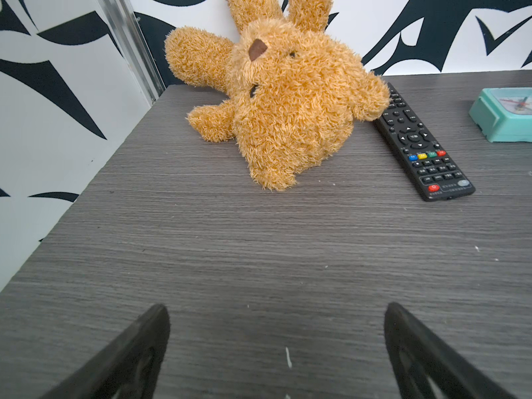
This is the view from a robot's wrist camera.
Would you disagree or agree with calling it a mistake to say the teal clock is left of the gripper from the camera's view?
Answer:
Agree.
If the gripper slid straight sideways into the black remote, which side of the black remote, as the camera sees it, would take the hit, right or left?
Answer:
Left.
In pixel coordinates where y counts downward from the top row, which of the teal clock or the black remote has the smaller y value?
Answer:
The teal clock.
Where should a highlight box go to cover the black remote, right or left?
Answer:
Right.
